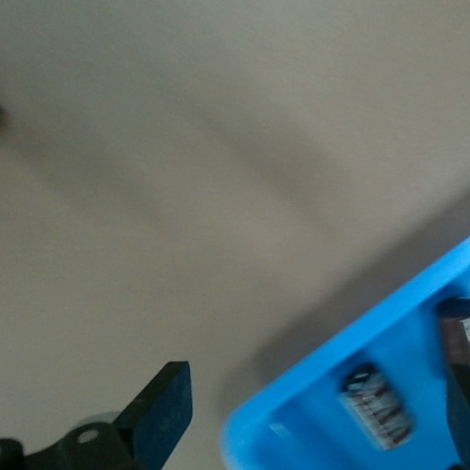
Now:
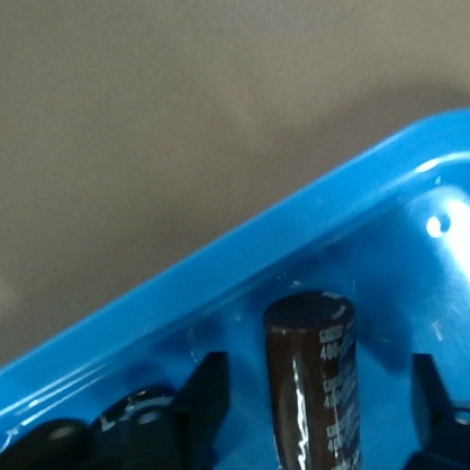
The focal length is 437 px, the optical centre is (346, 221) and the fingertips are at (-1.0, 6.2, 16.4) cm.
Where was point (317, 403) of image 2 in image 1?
[469, 355]
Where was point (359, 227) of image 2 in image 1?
out of view
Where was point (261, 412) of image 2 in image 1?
[429, 372]
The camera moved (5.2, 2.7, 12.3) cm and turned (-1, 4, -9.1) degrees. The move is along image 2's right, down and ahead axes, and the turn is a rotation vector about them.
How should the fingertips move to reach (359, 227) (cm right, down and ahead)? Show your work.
In image 1: out of view, so can't triangulate
Estimated depth ≈ 14.9 cm
Right of the camera = (x - centre x) · depth / focal length = (359 - 346) · 14.9 / 437 = 0.4 cm
Down from the camera = (y - centre y) · depth / focal length = (227 - 221) · 14.9 / 437 = 0.2 cm
Offset = (right, down, depth) - fingertips = (0.4, 0.2, 14.9) - (-1.0, 6.2, 16.4) = (1.4, -6.0, -1.5) cm
Would closing now pinch that exact spot? no
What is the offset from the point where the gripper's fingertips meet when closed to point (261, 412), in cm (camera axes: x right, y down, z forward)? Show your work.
In image 1: (429, 372)
Lens distortion: small
With the camera's turn undone = (429, 372) rotated by (1, -4, 9.1) degrees = (374, 371)
Parallax in x = 374 - 261 = 113 px
Pixels from centre = 374 - 346 = 28 px
Depth = (focal length · move right - pixels from centre · move ahead) / parallax = (437 · 5.2 - 28 · 12.3) / 113 = (2272.4 - 344.4) / 113 = 1928 / 113 = 17.1 cm
Right of the camera = (x - centre x) · depth / focal length = (261 - 346) · 17.1 / 437 = -3.3 cm
Down from the camera = (y - centre y) · depth / focal length = (412 - 221) · 17.1 / 437 = 7.5 cm
Offset = (right, down, depth) - fingertips = (-3.3, 7.5, 17.1) - (-1.0, 6.2, 16.4) = (-2.3, 1.3, 0.7) cm
Would closing now pinch that exact spot? maybe
